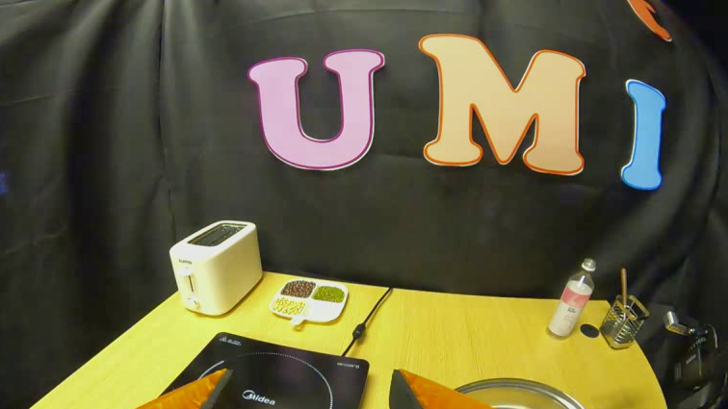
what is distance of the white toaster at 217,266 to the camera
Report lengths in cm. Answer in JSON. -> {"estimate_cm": 50.3}
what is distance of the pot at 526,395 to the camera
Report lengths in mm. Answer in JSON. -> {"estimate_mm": 296}
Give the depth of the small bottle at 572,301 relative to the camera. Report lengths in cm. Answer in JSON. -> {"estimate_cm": 44.8}
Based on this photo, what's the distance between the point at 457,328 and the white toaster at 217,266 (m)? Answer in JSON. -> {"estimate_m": 0.477}
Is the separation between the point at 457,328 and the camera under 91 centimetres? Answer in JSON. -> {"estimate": true}
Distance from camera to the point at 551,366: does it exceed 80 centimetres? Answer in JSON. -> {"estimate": false}
